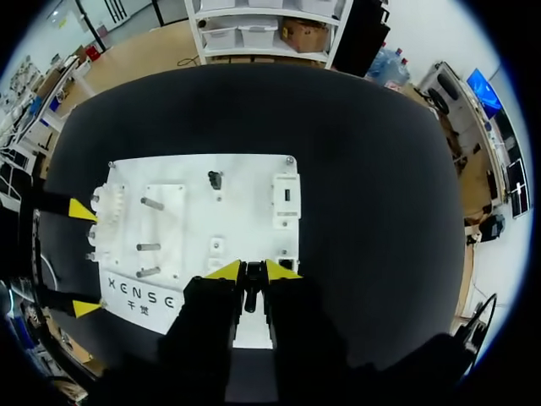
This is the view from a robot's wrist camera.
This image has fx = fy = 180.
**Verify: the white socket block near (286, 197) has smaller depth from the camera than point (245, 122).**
yes

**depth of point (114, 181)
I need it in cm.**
21.0

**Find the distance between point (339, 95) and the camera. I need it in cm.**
25.8

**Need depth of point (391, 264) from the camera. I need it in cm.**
19.0

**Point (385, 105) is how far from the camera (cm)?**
26.0

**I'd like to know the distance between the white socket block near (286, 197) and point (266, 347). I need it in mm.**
187

